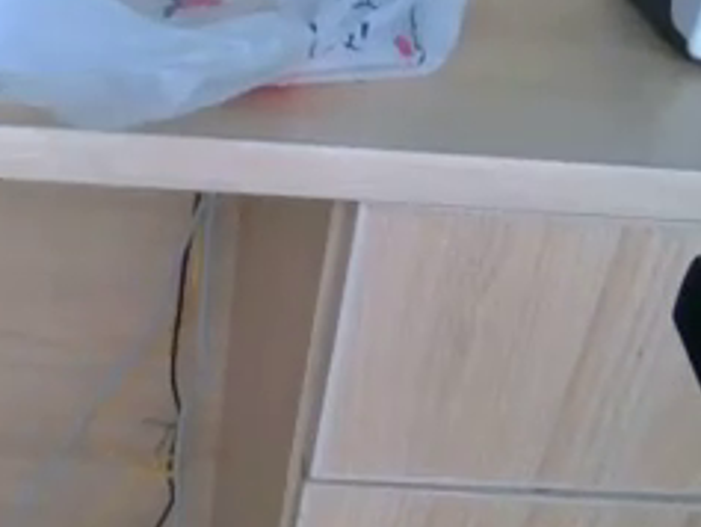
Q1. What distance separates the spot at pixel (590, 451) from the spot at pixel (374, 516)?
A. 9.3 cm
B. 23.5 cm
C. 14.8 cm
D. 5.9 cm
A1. A. 9.3 cm

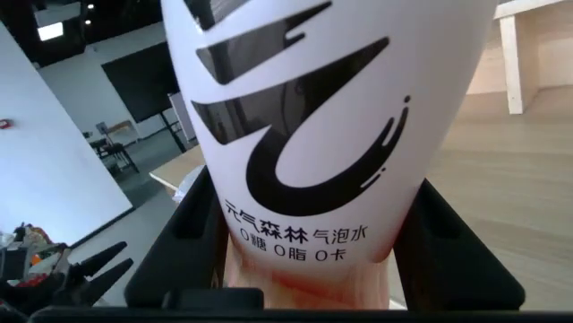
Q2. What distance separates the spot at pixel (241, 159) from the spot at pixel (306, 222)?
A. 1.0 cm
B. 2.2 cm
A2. B. 2.2 cm

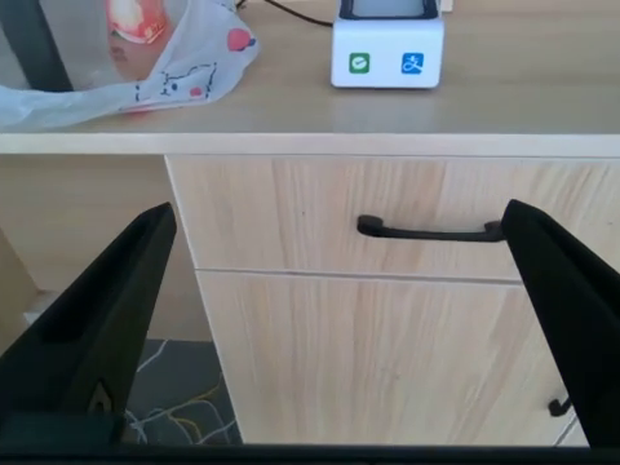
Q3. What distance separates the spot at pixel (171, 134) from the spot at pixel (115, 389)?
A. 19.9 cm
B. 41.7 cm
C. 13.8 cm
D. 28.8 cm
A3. D. 28.8 cm

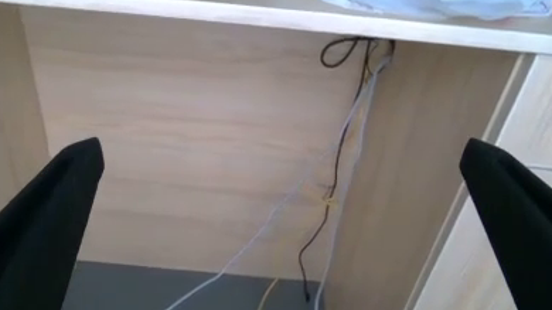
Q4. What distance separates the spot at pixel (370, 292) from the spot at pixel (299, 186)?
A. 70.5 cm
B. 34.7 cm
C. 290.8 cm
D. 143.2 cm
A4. B. 34.7 cm

